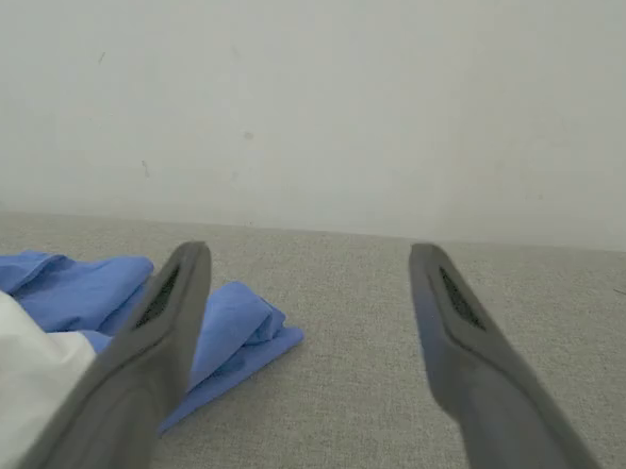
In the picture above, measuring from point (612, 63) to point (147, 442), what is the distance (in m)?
0.54

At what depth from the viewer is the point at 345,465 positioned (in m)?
0.26

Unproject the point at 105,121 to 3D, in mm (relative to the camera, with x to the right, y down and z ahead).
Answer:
(-233, -127, 579)

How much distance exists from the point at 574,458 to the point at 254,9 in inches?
19.71

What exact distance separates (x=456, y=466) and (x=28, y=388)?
19.4 cm

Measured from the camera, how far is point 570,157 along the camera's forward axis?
533 mm

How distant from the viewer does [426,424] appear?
0.915ft

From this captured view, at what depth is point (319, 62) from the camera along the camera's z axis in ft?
1.68

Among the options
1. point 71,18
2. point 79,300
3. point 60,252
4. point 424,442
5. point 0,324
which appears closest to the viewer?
point 0,324

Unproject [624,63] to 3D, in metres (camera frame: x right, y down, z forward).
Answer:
(0.293, -0.161, 0.476)

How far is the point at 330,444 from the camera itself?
26.6 cm

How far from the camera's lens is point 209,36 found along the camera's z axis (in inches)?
20.11

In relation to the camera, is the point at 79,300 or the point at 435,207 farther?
the point at 435,207

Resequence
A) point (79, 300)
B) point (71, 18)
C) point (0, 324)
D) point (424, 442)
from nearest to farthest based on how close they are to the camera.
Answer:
point (0, 324) → point (424, 442) → point (79, 300) → point (71, 18)

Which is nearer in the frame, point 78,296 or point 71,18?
point 78,296

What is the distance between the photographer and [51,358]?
216 millimetres

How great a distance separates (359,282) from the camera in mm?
394

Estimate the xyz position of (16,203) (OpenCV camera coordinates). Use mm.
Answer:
(-375, -39, 656)

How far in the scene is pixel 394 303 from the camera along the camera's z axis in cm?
37.2

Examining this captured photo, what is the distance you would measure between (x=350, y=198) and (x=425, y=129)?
0.11 m

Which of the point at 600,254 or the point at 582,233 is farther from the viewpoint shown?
the point at 582,233

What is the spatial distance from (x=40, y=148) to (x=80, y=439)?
62.6cm

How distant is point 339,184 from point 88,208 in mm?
313
